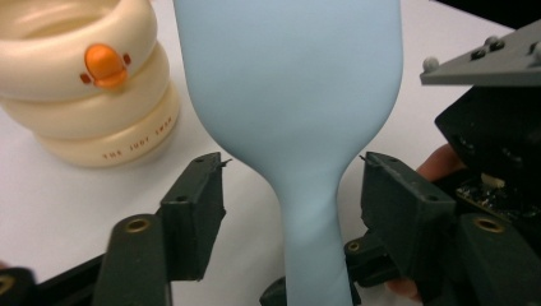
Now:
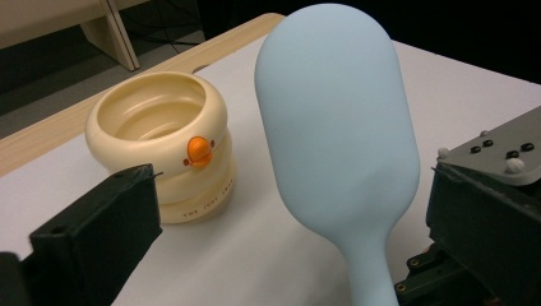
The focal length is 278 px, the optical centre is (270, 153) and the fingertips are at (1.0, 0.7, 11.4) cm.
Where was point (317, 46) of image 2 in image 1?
out of view
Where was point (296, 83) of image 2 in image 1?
out of view
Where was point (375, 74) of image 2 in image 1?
out of view
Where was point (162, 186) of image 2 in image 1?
[59, 114]
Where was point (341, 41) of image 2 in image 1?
out of view
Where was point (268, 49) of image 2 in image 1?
out of view
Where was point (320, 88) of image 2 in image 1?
out of view
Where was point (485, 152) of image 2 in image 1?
[491, 56]
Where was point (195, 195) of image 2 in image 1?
[115, 131]
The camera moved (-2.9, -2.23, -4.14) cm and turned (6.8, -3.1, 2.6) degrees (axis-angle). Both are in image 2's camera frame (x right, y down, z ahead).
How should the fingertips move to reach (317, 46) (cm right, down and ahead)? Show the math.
Match in image 1: out of view, so can't triangulate
Estimated depth ≈ 13.3 cm
Right of the camera = (x − centre x) × depth ÷ focal length = (317 − 270) × 13.3 ÷ 278 = 2.2 cm
Down from the camera = (y − centre y) × depth ÷ focal length = (46 − 153) × 13.3 ÷ 278 = -5.1 cm
Offset = (right, down, depth) − fingertips = (2.2, -5.1, 13.3) − (1.0, 0.7, 11.4) = (1.2, -5.8, 1.9) cm
If I closed now, would that point be between the fingertips? no
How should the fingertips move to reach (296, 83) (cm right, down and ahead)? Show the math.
Match in image 1: out of view, so can't triangulate
Estimated depth ≈ 13.4 cm
Right of the camera = (x − centre x) × depth ÷ focal length = (296 − 270) × 13.4 ÷ 278 = 1.3 cm
Down from the camera = (y − centre y) × depth ÷ focal length = (83 − 153) × 13.4 ÷ 278 = -3.4 cm
Offset = (right, down, depth) − fingertips = (1.3, -3.4, 13.4) − (1.0, 0.7, 11.4) = (0.3, -4.1, 2.0) cm
If I closed now, would that point be between the fingertips? no
